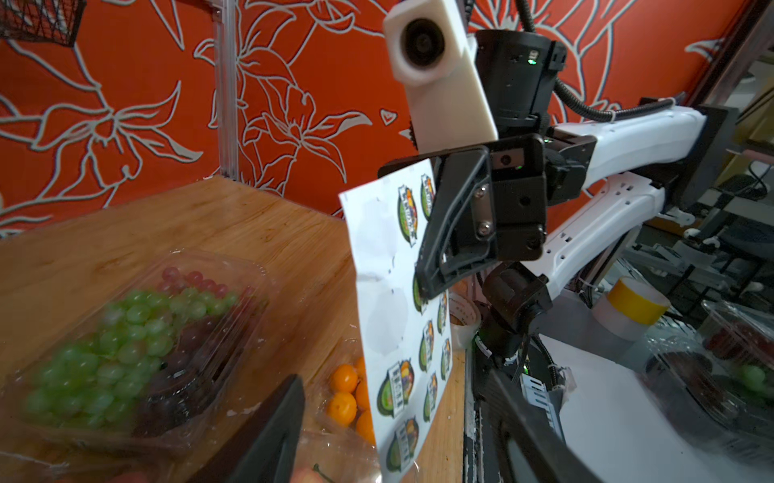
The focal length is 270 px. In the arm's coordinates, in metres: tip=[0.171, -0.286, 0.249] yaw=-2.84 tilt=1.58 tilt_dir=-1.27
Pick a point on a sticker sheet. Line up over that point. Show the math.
Sticker sheet: at (388, 207)
Going straight down, the gripper lands at: (390, 390)
Gap right in the picture: about -0.012 m
Gap up in the picture: about 0.029 m
Picture right, in the arm's axes = (cos(yaw), sin(yaw)) = (cos(-2.84), sin(-2.84)) = (-0.955, -0.297)
Picture up, in the arm's axes = (-sin(yaw), cos(yaw)) = (0.297, -0.955)
Move = gap right * picture right + gap up * picture up = -0.012 * (-0.955, -0.297) + 0.029 * (0.297, -0.955) = (0.020, -0.024) m
Goal = tip + move = (0.171, -0.286) + (0.020, -0.024) = (0.191, -0.310) m
Distance to move = sqrt(0.020^2 + (-0.024)^2) = 0.031 m
Lined up before the move (within 0.02 m)? 0.031 >= 0.02, so no
